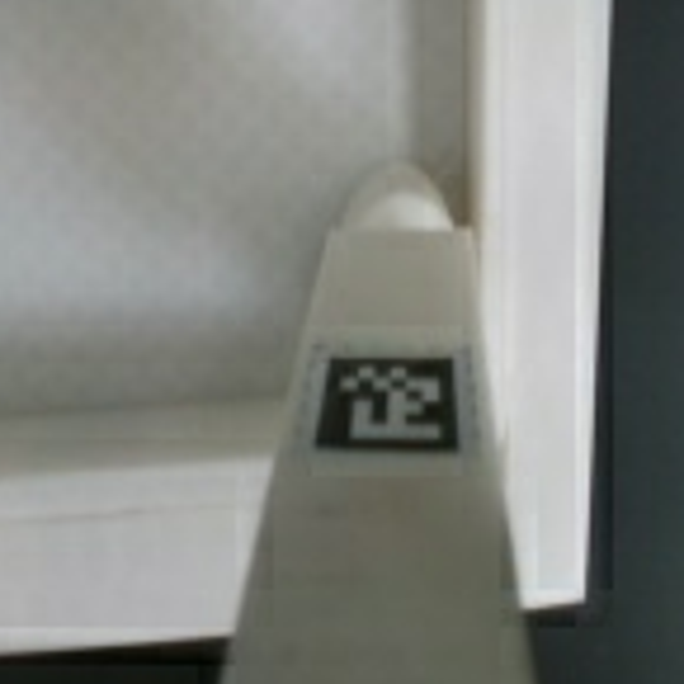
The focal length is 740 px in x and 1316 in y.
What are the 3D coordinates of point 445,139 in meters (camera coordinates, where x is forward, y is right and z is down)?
(0.197, 0.027, -0.030)

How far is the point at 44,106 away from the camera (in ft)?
0.644

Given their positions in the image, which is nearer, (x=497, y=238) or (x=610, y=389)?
(x=497, y=238)

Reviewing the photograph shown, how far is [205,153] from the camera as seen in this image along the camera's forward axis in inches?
7.80

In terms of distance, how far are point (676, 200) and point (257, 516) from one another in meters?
0.122

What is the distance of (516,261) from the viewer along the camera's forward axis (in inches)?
6.93

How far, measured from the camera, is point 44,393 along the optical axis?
20.9cm

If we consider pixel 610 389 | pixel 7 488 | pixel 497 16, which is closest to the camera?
pixel 497 16

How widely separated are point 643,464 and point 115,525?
0.148m

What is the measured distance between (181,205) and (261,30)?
0.034m

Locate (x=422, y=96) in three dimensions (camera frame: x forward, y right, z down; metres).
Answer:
(0.195, 0.021, -0.036)

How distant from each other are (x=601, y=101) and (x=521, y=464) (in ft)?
0.172

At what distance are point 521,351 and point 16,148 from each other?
13.3cm

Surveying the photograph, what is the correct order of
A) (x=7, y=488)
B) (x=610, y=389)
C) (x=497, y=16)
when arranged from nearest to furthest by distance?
(x=497, y=16)
(x=7, y=488)
(x=610, y=389)

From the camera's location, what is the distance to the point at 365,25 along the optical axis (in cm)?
19.2

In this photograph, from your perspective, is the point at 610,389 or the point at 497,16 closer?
the point at 497,16

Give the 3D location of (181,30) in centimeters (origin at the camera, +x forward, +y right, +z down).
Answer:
(19.3, -4.1, -4.5)

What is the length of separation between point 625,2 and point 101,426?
0.151m

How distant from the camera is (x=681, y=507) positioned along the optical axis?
0.217 m

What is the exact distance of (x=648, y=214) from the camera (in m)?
0.202

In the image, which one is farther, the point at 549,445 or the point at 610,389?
the point at 610,389

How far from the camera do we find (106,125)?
19.7 cm

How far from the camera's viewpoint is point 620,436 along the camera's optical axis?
0.213 m
